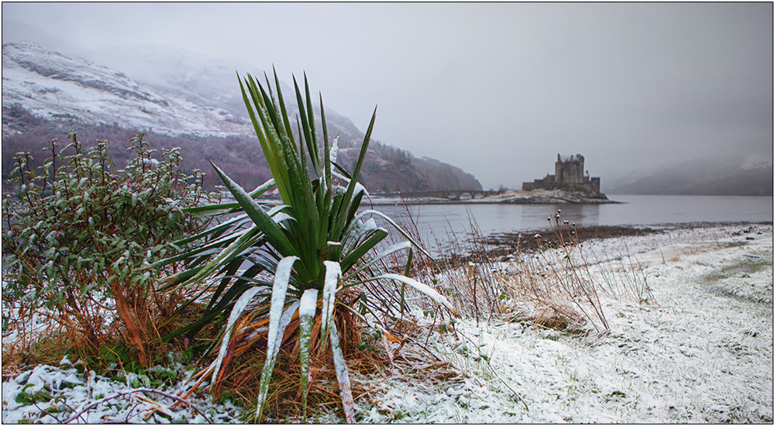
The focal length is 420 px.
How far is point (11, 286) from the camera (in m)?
1.476
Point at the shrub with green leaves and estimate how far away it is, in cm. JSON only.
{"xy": [289, 247], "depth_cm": 158.0}
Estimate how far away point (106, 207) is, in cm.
151.8
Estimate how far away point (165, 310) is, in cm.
176.8
